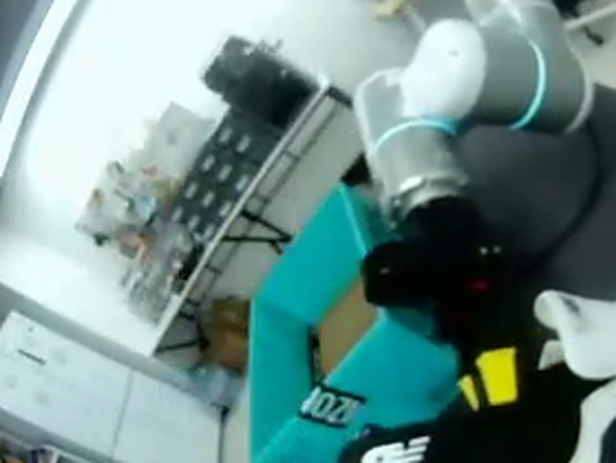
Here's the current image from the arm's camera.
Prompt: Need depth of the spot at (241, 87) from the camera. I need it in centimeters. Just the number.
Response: 269.1

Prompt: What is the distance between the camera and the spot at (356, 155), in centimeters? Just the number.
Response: 339.3

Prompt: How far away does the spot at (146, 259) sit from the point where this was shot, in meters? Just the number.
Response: 3.556

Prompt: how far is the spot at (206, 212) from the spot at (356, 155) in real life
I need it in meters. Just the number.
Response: 1.148

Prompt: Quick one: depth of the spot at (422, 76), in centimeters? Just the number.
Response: 43.6

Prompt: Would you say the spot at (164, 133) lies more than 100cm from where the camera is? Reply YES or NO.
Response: YES.

